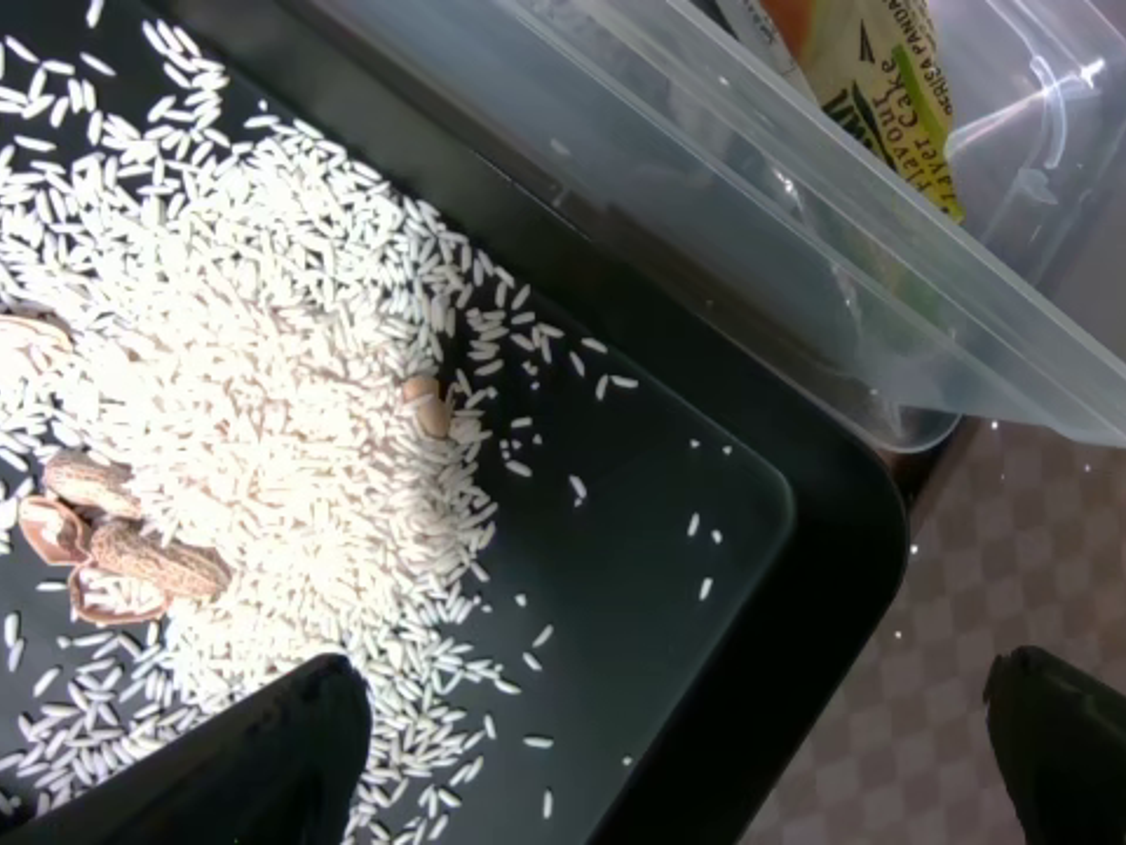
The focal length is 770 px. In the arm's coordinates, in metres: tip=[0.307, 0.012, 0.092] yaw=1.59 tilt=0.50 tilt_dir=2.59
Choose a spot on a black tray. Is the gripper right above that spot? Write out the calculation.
Black tray: at (690, 681)
Where the gripper would land: (554, 542)
Gap right in the picture: about 0.037 m
Gap up in the picture: about -0.040 m
Picture right, in the arm's axes = (cos(yaw), sin(yaw)) = (cos(1.59), sin(1.59)) = (-0.019, 1.000)
Picture up, in the arm's axes = (-sin(yaw), cos(yaw)) = (-1.000, -0.019)
Move = gap right * picture right + gap up * picture up = 0.037 * (-0.019, 1.000) + (-0.040) * (-1.000, -0.019) = (0.039, 0.038) m
Target = tip + move = (0.307, 0.012) + (0.039, 0.038) = (0.346, 0.050) m
Length of the move = sqrt(0.039^2 + 0.038^2) = 0.054 m
Lined up (within 0.02 m)? 0.054 >= 0.02, so no
